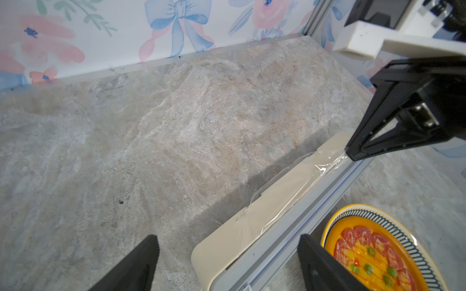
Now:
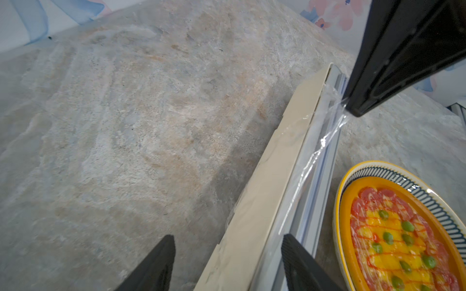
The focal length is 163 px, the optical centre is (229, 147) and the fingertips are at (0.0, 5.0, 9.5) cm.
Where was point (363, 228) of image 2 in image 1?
[348, 250]
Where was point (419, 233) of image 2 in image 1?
[402, 283]
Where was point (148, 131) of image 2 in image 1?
[218, 127]
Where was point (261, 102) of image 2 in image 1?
[297, 135]
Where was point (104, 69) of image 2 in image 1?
[203, 83]
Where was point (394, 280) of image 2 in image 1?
out of view
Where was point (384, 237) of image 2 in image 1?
[365, 267]
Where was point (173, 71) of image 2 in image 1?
[243, 95]
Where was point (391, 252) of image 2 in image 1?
[367, 280]
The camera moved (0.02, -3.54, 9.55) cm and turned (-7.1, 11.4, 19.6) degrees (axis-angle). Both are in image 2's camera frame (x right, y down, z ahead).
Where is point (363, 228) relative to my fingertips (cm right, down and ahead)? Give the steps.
Same point in image 1: (348, 250)
Lens distortion: small
With the camera's turn undone = (348, 250) rotated by (7.1, -11.4, -19.6) degrees = (319, 181)
Shift in y = 181 − 228 = -47 px
Pixels from centre = 181 − 147 = 34 px
Depth = (focal length × move down − pixels from centre × move ahead) / shift = (163 × (-3.54) − 34 × 9.55) / (-47) = (-577.02 − 324.7) / (-47) = -901.72 / (-47) = 19.2 cm
Right of the camera ≈ 15.8 cm
Down from the camera ≈ 8.9 cm
Offset = (right, down, depth) − fingertips = (15.8, 8.9, 19.2) − (0.0, 5.0, 9.5) = (15.8, 3.9, 9.7) cm
Between the fingers? no
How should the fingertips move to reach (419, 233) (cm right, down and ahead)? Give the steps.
Same point in image 1: (402, 283)
Lens distortion: small
With the camera's turn undone = (402, 283) rotated by (7.1, -11.4, -19.6) degrees = (360, 189)
Shift in x = 360 − 419 = -59 px
Pixels from centre = 360 − 229 = 131 px
Depth = (focal length × move right − pixels from centre × move ahead) / shift = (163 × 0.02 − 131 × 9.55) / (-59) = (3.26 − 1251.05) / (-59) = -1247.79 / (-59) = 21.1 cm
Right of the camera ≈ 24.7 cm
Down from the camera ≈ 10.4 cm
Offset = (right, down, depth) − fingertips = (24.7, 10.4, 21.1) − (0.0, 5.0, 9.5) = (24.7, 5.4, 11.6) cm
Between the fingers? no
